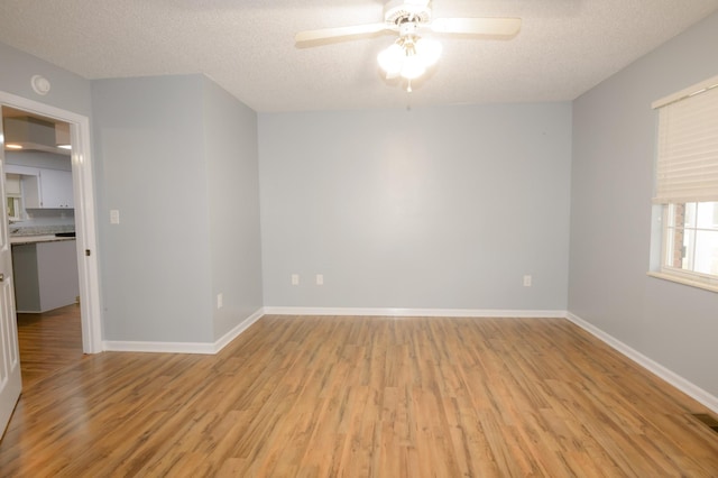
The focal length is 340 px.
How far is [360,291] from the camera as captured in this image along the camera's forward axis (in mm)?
4281

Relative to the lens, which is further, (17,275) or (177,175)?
(17,275)

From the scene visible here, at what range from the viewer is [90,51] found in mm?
2553

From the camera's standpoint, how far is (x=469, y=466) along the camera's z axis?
172 cm

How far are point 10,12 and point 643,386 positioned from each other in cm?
479

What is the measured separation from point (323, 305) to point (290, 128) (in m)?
2.24

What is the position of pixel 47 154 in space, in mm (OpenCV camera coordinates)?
(-5313, -1446, 5848)

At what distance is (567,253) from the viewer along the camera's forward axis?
4.02 m

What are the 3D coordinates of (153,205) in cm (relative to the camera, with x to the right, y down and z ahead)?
(-187, -30, 312)

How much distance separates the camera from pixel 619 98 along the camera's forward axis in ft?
10.0

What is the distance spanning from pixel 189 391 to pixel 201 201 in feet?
5.13

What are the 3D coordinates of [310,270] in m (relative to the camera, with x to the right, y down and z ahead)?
(-0.62, 0.40, 4.32)

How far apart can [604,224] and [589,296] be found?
0.78 metres

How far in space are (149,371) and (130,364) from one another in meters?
0.30

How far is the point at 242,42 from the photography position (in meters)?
2.43

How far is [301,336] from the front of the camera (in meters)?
3.60

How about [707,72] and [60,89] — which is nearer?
[707,72]

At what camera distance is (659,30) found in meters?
2.33

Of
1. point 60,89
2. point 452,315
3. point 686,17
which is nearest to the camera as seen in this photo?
point 686,17

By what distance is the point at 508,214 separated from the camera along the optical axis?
4059mm

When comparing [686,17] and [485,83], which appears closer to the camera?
[686,17]

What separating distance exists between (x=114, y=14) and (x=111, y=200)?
5.49ft

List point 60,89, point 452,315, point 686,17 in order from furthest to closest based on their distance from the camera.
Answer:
point 452,315
point 60,89
point 686,17
